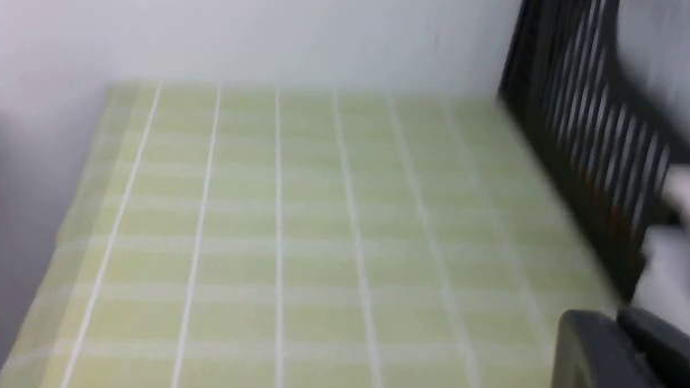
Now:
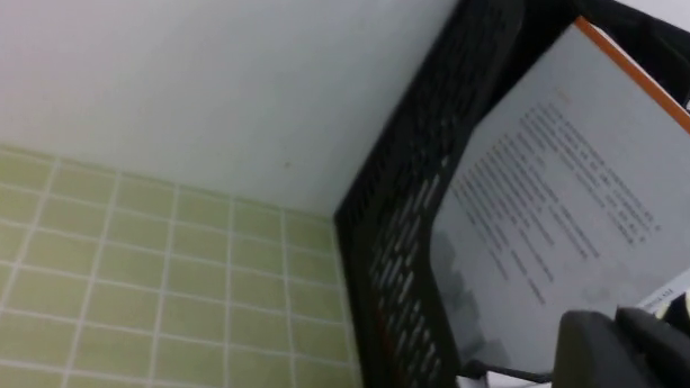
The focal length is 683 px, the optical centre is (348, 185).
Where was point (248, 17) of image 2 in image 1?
out of view
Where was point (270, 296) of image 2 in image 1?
[453, 175]
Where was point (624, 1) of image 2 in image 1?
out of view
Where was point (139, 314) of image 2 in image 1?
[330, 199]
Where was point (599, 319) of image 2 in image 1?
on the gripper
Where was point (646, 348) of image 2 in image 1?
on the gripper
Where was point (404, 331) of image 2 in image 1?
[612, 156]
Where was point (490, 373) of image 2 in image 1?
out of view
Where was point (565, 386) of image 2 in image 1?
on the gripper
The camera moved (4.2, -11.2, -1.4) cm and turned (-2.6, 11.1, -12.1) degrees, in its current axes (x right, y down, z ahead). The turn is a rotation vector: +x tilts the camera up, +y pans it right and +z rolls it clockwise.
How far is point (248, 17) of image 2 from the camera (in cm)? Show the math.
In image 1: out of view, so can't triangulate
Depth by eye ≈ 51.4 cm
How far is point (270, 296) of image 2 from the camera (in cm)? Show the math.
In image 1: (453, 175)
Lens distortion: small
Corrected for the turn = (453, 175) rotated by (2.6, -11.1, 12.1) degrees = (324, 153)
Parallax in y = 153 − 296 = -143 px
Pixels from centre = 153 − 185 = -32 px
Depth = (focal length × move down − pixels from centre × move ahead) / parallax = (683 × (-11.2) − (-32) × (-1.4)) / (-143) = (-7649.6 − 44.8) / (-143) = -7694.4 / (-143) = 53.8 cm
